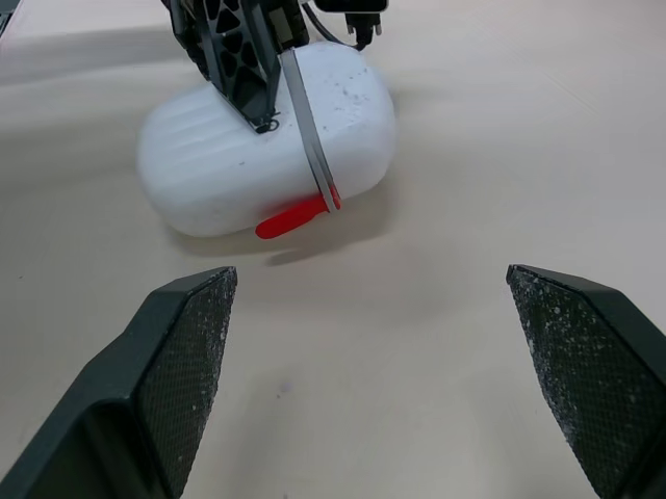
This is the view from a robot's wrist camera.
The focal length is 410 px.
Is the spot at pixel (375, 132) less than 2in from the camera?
no

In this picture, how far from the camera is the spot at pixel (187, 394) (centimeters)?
7

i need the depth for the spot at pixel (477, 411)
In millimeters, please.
107

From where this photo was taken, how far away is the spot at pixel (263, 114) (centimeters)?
15

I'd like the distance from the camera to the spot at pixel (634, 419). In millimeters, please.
62

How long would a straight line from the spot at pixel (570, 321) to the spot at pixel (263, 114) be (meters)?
0.12

